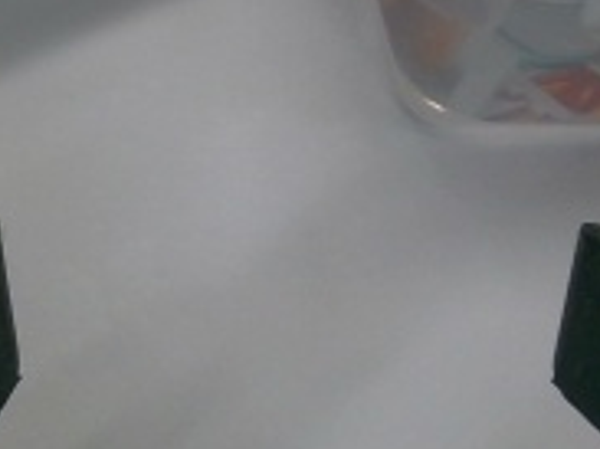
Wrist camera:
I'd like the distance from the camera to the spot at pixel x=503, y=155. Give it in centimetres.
20.4
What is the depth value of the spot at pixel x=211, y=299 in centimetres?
16.5
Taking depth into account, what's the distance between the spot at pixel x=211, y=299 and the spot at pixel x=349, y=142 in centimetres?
6.0
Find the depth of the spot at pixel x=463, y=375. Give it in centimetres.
17.1
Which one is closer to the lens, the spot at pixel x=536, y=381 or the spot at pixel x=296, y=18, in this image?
spot at pixel x=536, y=381
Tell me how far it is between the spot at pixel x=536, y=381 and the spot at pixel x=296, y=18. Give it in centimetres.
11.9
